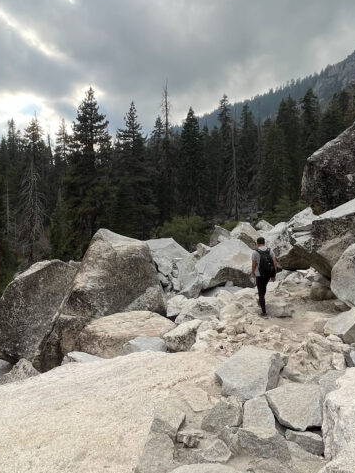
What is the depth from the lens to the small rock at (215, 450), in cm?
420.9
